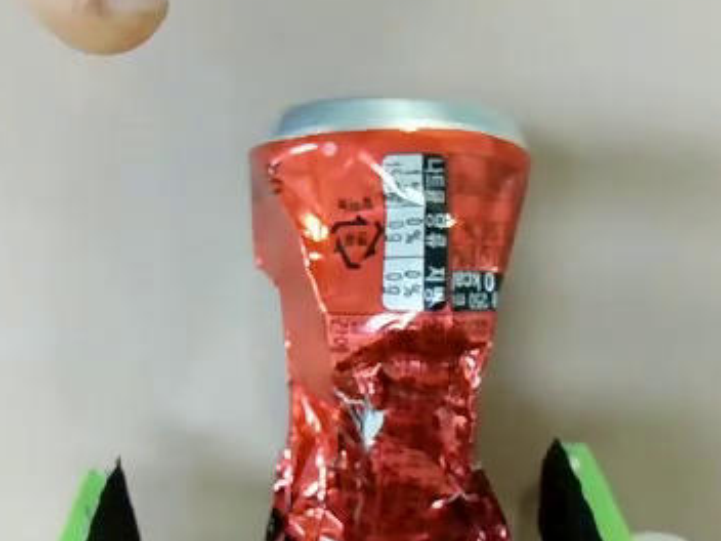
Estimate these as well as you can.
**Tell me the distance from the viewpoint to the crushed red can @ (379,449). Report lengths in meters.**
0.114 m

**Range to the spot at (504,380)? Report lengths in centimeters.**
15.0 cm

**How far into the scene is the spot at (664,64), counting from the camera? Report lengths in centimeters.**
14.4 cm

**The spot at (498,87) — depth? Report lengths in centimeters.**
15.1 cm

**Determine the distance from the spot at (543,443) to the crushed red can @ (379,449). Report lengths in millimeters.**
50 mm

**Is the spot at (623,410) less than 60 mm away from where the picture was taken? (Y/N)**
N

